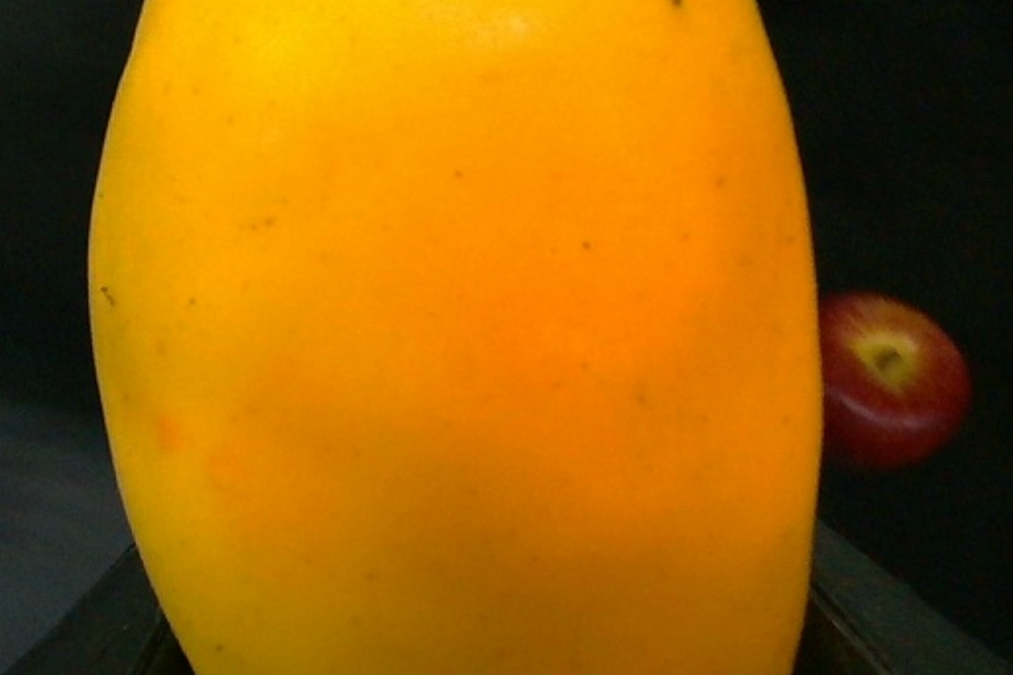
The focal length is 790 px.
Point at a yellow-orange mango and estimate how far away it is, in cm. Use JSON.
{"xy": [453, 307], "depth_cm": 5.6}
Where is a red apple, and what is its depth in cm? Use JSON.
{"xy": [892, 376], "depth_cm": 32.1}
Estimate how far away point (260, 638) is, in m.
0.061
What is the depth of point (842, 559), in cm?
7.4
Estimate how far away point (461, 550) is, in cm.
5.7
